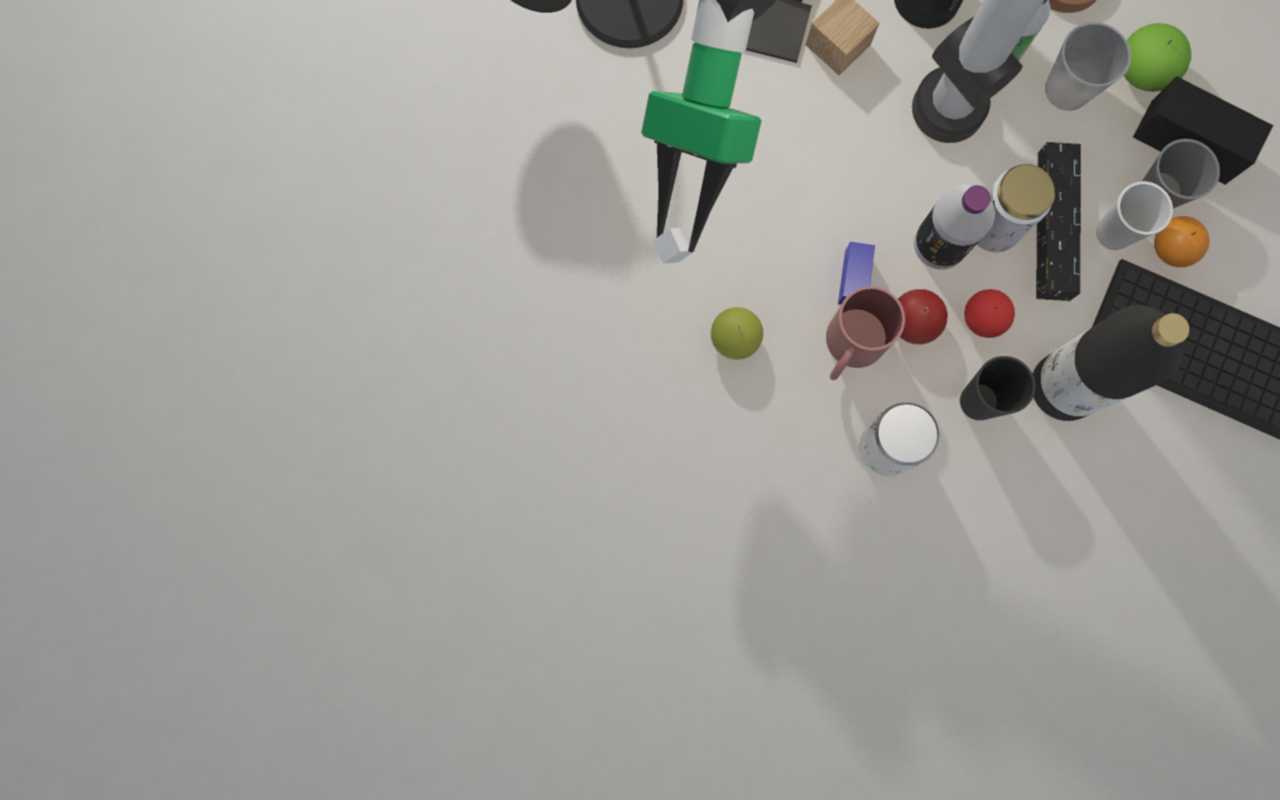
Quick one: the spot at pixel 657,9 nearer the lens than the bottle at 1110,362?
nope
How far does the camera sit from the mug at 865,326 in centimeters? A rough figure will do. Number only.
153
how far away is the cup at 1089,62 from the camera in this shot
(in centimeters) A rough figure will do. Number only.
156
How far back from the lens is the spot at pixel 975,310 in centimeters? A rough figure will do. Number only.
149
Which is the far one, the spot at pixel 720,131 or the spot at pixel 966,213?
spot at pixel 966,213
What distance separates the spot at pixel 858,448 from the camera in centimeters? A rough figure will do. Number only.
151
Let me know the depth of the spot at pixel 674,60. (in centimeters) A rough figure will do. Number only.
159
